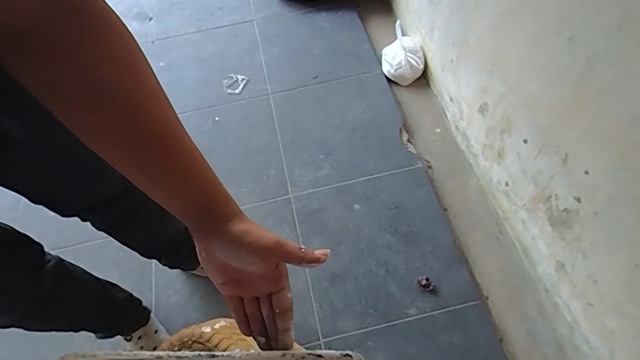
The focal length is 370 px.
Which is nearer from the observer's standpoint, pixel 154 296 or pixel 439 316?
pixel 439 316

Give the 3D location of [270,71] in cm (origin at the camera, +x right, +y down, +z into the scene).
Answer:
(-17.1, -37.5, 128.7)

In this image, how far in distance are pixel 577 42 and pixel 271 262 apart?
65.1 cm

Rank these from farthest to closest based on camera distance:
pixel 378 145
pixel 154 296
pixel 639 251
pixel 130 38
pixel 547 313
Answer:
1. pixel 378 145
2. pixel 154 296
3. pixel 547 313
4. pixel 639 251
5. pixel 130 38

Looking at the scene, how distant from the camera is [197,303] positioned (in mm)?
905

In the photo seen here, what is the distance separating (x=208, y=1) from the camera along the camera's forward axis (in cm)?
144.8

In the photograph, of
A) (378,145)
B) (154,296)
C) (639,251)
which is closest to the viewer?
(639,251)

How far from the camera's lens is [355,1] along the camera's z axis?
1.381m

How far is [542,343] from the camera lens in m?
0.841

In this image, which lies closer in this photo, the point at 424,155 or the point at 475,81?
the point at 475,81

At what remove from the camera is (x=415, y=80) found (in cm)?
119.9

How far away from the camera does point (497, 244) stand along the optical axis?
0.956 meters

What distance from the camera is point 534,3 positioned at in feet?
2.339

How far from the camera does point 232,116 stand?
121.0 centimetres

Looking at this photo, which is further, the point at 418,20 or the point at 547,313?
the point at 418,20

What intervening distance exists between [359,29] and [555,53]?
0.765m

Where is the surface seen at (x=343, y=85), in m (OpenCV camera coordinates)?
(0.075, -0.308, 1.222)

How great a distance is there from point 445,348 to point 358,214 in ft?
1.239

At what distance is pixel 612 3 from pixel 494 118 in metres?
0.377

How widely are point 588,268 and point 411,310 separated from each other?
14.46 inches

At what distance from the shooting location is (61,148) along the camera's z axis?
492mm

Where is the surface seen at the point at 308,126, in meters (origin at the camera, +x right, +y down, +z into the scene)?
(-0.036, -0.168, 1.163)

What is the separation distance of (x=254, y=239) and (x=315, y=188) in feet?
2.259
